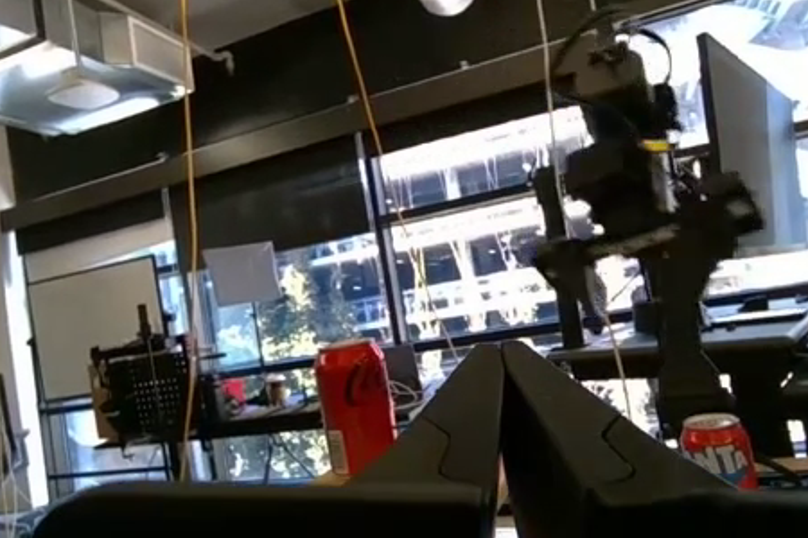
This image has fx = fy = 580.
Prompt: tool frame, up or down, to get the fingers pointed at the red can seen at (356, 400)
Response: Down.

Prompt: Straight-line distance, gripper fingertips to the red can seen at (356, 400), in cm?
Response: About 43.0 cm.

